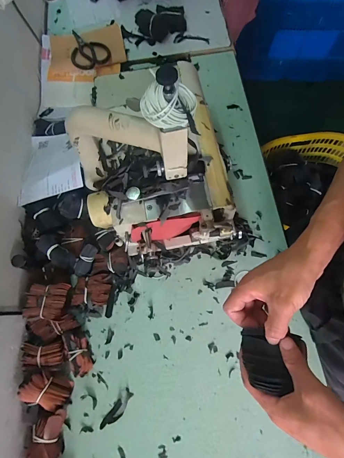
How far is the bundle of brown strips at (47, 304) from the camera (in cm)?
53.0
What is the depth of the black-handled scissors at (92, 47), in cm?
76.0
